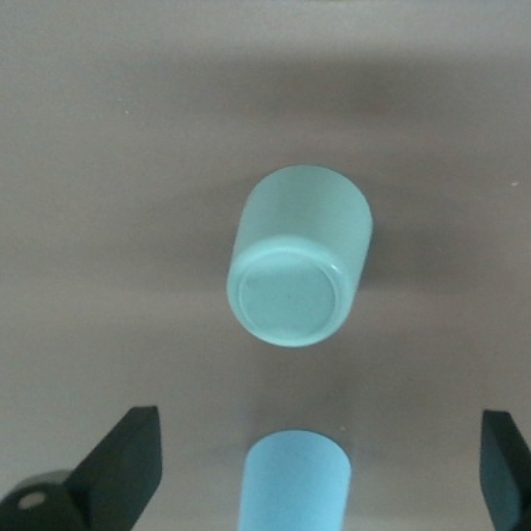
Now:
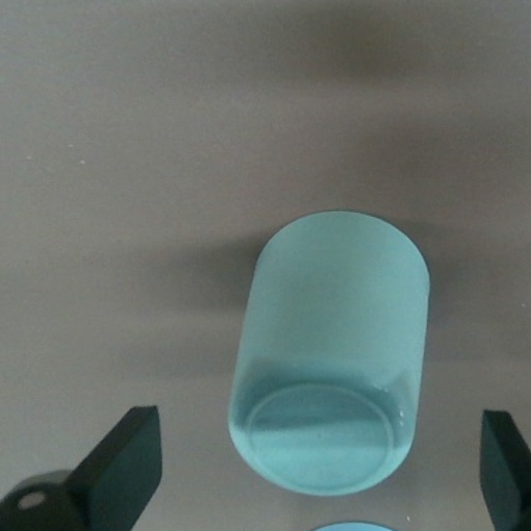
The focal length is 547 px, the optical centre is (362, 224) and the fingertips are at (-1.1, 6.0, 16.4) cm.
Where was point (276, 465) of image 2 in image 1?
[257, 316]
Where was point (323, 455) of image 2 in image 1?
[289, 308]
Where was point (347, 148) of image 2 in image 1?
[320, 120]
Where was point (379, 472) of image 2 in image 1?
[326, 327]
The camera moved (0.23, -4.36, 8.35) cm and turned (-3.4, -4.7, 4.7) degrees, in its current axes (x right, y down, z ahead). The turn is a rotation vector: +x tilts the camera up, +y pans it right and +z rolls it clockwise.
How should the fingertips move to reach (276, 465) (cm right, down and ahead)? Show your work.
Same point in image 1: (257, 316)
Lens distortion: small
Corrected for the turn = (257, 316) rotated by (3.4, 4.7, -4.7) degrees = (310, 288)
Disparity in y = 288 - 465 = -177 px
Pixels from centre = 288 - 224 = 64 px
Depth = (focal length * move down - pixels from centre * move ahead) / disparity = (547 * (-4.36) - 64 * 8.35) / (-177) = (-2384.92 - 534.4) / (-177) = -2919.32 / (-177) = 16.5 cm
Right of the camera = (x - centre x) * depth / focal length = (276 - 362) * 16.5 / 547 = -2.6 cm
Down from the camera = (y - centre y) * depth / focal length = (465 - 224) * 16.5 / 547 = 7.3 cm
Offset = (right, down, depth) - fingertips = (-2.6, 7.3, 16.5) - (-1.1, 6.0, 16.4) = (-1.5, 1.3, 0.1) cm
Between the fingers? maybe
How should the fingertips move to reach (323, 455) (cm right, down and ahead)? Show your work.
Same point in image 1: (289, 308)
Lens distortion: small
Corrected for the turn = (289, 308) rotated by (3.4, 4.7, -4.7) degrees = (340, 278)
Disparity in y = 278 - 455 = -177 px
Pixels from centre = 278 - 224 = 54 px
Depth = (focal length * move down - pixels from centre * move ahead) / disparity = (547 * (-4.36) - 54 * 8.35) / (-177) = (-2384.92 - 450.9) / (-177) = -2835.82 / (-177) = 16.0 cm
Right of the camera = (x - centre x) * depth / focal length = (323 - 362) * 16.0 / 547 = -1.1 cm
Down from the camera = (y - centre y) * depth / focal length = (455 - 224) * 16.0 / 547 = 6.8 cm
Offset = (right, down, depth) - fingertips = (-1.1, 6.8, 16.0) - (-1.1, 6.0, 16.4) = (0.0, 0.8, -0.4) cm
Between the fingers? yes
